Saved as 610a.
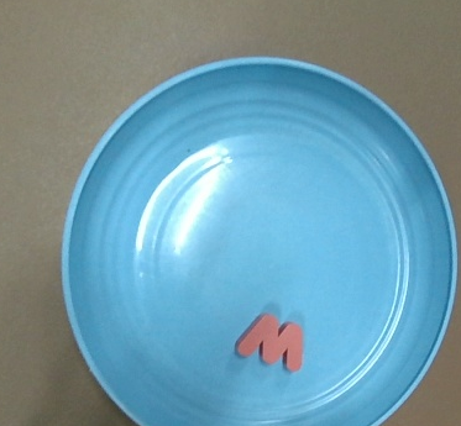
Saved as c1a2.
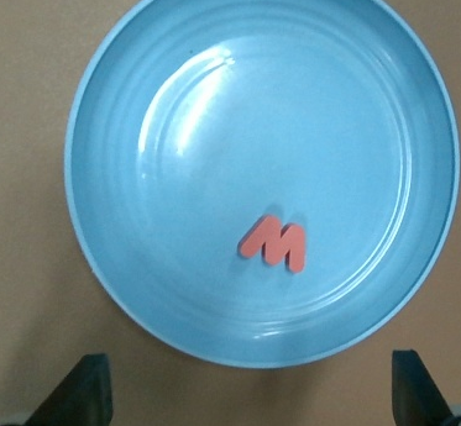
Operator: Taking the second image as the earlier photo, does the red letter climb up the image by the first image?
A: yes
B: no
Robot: B
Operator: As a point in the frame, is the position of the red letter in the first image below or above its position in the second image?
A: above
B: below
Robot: B
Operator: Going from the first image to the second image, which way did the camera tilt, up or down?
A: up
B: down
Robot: B
